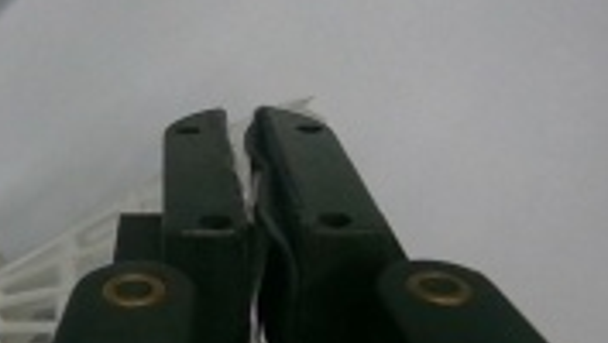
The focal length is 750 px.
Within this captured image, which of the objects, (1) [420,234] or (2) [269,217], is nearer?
(2) [269,217]

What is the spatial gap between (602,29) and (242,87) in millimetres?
91

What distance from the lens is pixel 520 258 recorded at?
0.168 m

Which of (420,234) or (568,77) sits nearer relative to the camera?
(420,234)

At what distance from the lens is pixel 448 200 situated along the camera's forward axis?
0.166 m

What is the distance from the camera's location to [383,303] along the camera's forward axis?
7.7 centimetres

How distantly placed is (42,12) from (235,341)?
9.5 cm

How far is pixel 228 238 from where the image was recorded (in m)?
0.085

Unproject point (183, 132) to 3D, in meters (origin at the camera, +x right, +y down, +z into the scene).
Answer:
(-0.019, -0.006, 0.118)

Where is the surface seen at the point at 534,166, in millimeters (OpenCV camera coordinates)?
(50, -1, 175)

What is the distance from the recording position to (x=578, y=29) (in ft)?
0.622

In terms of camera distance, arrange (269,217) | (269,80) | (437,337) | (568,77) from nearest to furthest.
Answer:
(437,337), (269,217), (269,80), (568,77)

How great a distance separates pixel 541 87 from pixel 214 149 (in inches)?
3.96

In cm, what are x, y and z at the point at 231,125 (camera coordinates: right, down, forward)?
(-1.5, -0.9, 14.9)

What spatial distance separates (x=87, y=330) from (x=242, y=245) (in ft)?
0.075

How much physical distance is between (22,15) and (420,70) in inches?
3.44

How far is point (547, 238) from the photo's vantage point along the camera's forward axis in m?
0.171

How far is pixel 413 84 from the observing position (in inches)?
6.76

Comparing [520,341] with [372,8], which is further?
[372,8]

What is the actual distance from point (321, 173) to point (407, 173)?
0.070m

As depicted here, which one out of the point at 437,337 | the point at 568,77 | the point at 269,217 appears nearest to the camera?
the point at 437,337

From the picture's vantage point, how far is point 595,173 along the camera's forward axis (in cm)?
18.0

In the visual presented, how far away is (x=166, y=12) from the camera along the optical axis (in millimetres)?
158
